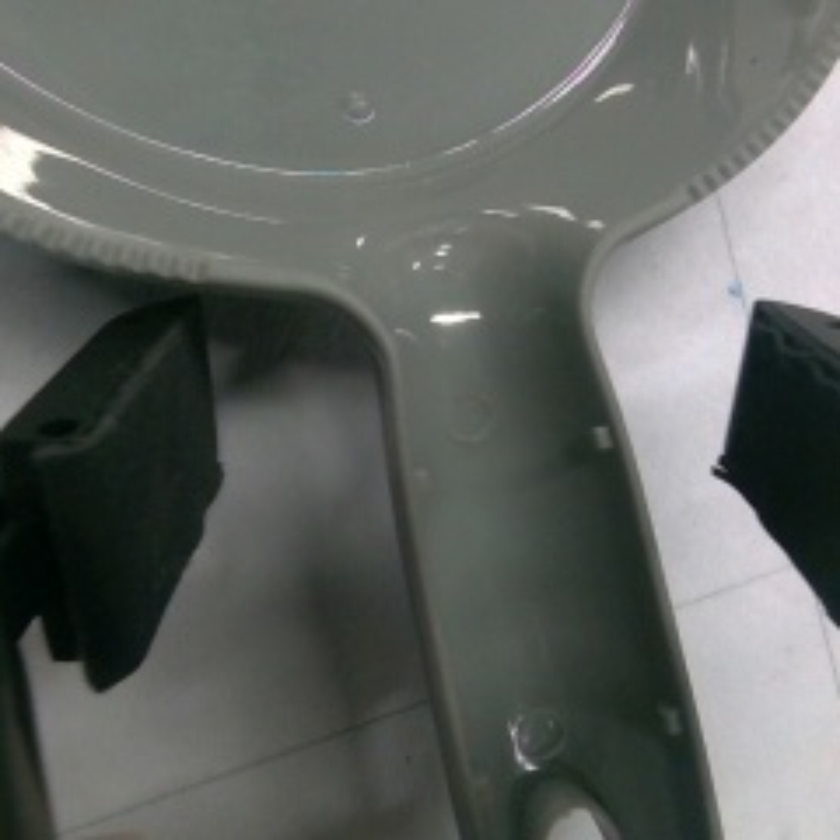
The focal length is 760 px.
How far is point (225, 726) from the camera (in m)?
0.107
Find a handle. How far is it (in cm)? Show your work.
Pixel: (565, 708)
Edge pixels: (467, 224), (580, 787)
Size in the image = √((580 - 467)² + (787 - 224)²) = 574 px
Actual size ≈ 7.2 cm
Depth = focal length × actual size / size in the image = 760 × 7.2 / 574 = 9.5 cm
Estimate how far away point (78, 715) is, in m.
0.102
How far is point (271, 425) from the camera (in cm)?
11.2
